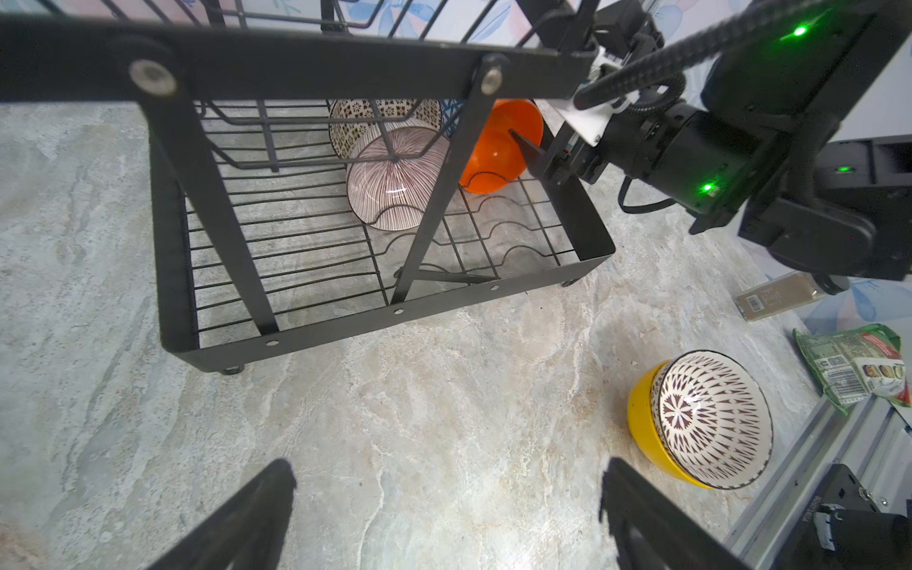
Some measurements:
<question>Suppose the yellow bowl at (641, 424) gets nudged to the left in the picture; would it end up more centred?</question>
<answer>yes</answer>
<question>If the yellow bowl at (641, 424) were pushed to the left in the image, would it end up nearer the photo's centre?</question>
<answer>yes</answer>
